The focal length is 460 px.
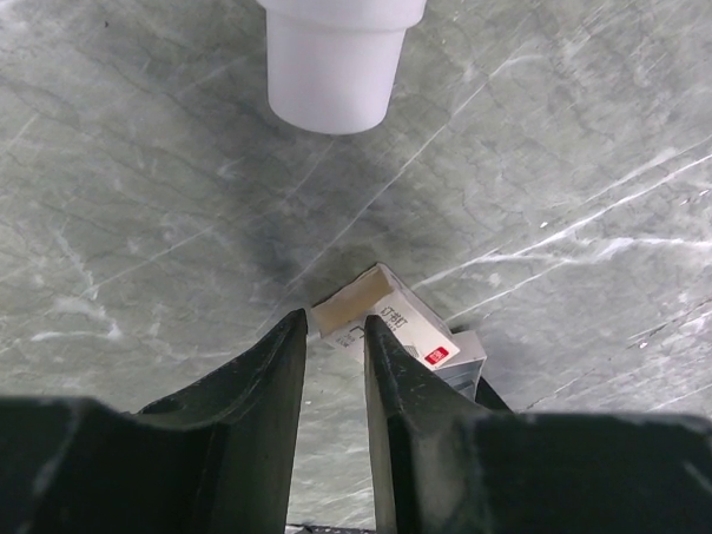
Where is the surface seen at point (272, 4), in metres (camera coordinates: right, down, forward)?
(-0.013, -0.043, 0.074)

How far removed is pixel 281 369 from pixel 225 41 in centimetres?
7.2

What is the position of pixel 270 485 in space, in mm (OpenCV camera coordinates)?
(-18, 45, 95)

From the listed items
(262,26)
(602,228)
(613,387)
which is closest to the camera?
(262,26)

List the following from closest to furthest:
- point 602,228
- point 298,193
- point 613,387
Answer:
point 298,193, point 602,228, point 613,387

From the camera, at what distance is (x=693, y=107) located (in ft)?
0.497

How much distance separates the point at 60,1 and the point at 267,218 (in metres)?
0.067

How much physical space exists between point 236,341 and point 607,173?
0.145 metres

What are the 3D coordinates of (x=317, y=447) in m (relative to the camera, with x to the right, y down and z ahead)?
(-0.021, 0.097, 0.247)

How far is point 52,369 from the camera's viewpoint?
14.9 centimetres

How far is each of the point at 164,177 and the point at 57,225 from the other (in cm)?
3.0

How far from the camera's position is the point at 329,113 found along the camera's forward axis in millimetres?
86

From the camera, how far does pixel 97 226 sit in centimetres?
11.8

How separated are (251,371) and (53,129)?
0.224 feet

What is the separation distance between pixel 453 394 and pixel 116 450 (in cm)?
5.7

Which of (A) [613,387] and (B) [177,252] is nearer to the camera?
(B) [177,252]

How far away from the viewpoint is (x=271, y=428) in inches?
3.76

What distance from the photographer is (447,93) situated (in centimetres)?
12.1

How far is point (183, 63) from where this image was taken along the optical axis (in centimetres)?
9.7

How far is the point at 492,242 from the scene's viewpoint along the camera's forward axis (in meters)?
0.169

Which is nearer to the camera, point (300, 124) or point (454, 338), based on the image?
point (300, 124)

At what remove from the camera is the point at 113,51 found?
92 millimetres

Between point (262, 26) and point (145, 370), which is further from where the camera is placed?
point (145, 370)
